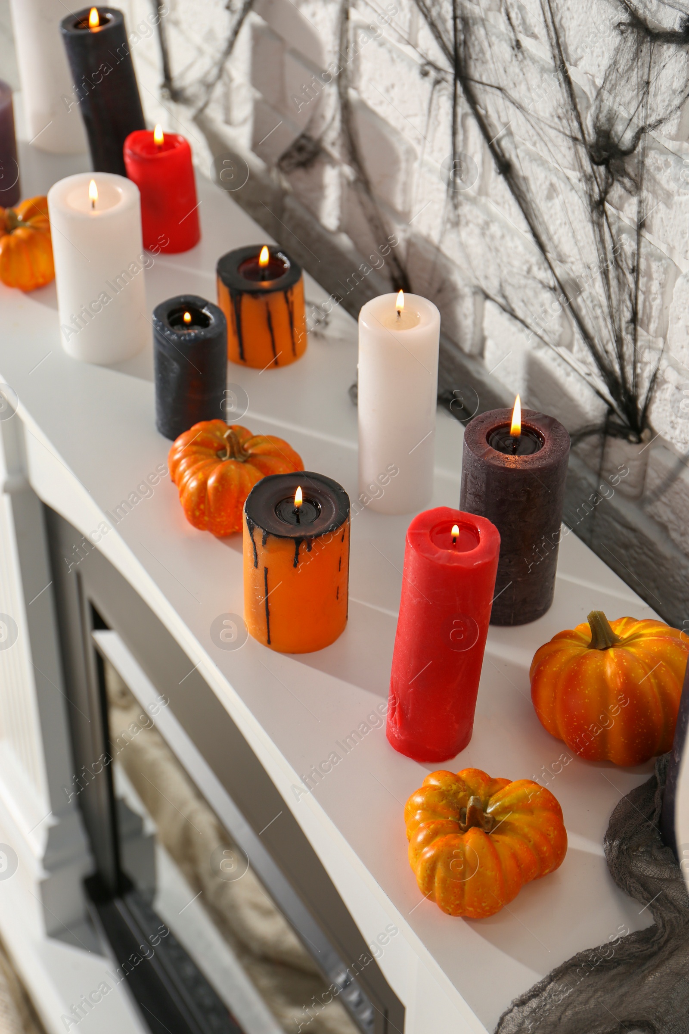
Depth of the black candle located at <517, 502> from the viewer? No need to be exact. 98 cm.
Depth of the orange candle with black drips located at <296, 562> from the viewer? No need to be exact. 98 cm.
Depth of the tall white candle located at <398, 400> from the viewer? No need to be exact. 107 cm.
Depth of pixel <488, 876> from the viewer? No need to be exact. 88 cm.
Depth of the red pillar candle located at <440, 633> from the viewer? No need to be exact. 91 cm.
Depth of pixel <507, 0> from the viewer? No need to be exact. 105 cm.
